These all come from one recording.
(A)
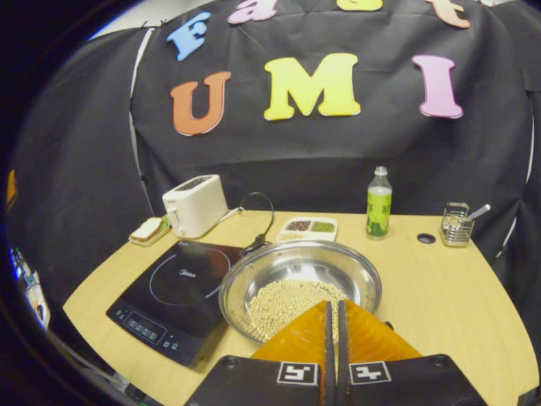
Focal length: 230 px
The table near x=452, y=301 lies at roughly 26 cm from the camera.
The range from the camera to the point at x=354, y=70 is 61 cm.
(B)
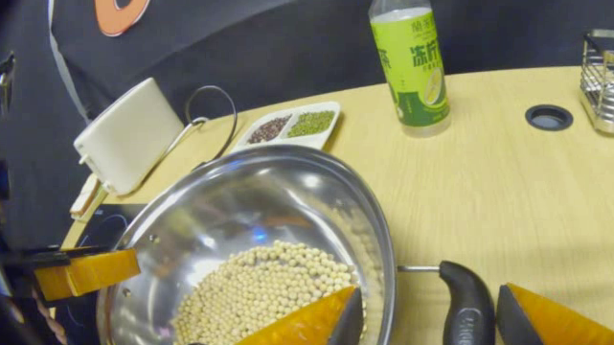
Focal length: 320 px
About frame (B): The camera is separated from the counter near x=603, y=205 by 15 cm.
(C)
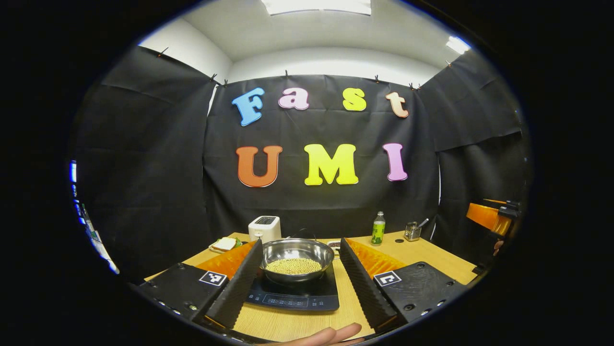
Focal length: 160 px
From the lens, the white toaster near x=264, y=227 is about 60 cm away.
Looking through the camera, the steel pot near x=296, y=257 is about 49 cm away.
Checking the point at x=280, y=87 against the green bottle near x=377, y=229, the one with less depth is the green bottle near x=377, y=229.
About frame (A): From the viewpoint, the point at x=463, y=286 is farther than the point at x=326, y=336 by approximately 19 cm.
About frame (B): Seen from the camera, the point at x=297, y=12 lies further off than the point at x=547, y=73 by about 22 cm.
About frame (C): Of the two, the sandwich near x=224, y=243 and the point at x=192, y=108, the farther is the point at x=192, y=108.
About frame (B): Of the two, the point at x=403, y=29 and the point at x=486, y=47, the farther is the point at x=486, y=47.
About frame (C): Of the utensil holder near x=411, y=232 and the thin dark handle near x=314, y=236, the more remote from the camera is the thin dark handle.
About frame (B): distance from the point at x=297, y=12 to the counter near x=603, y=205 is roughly 61 cm
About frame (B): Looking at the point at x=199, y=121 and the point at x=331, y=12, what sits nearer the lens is the point at x=331, y=12.
